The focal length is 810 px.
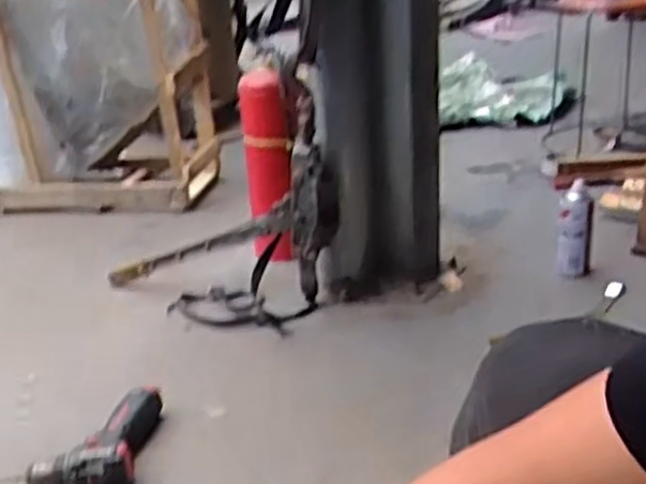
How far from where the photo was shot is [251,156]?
1652 mm

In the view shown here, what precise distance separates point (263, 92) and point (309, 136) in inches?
8.54

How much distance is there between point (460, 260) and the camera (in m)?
1.690

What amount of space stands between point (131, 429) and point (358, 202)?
0.598 meters

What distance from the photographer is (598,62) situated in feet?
8.474

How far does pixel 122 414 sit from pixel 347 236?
21.53 inches

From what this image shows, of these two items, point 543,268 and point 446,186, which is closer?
point 543,268

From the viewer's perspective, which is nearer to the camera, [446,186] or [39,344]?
[39,344]

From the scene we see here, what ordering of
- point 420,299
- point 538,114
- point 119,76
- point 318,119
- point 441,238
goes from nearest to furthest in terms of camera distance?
point 318,119 → point 420,299 → point 441,238 → point 119,76 → point 538,114

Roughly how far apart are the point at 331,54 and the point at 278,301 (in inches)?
18.58

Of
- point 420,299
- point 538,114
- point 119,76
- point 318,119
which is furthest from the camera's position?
point 538,114

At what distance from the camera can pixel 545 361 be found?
420 millimetres

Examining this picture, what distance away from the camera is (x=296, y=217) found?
4.788 feet

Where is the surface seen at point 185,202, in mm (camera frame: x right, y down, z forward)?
(-352, -100, 2090)

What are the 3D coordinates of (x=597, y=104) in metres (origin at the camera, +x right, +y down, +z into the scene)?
(0.877, -0.440, 2.590)

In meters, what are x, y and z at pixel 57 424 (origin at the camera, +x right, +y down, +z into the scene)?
(-0.408, 0.281, 1.247)

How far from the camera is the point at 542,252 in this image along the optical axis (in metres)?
1.710

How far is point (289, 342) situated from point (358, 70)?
0.488m

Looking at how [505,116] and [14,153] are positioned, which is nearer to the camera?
[14,153]

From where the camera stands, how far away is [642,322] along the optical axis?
1436 millimetres

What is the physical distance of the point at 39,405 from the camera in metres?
1.274

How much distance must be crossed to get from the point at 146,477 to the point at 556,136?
1.818 metres

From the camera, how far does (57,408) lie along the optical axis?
1271mm
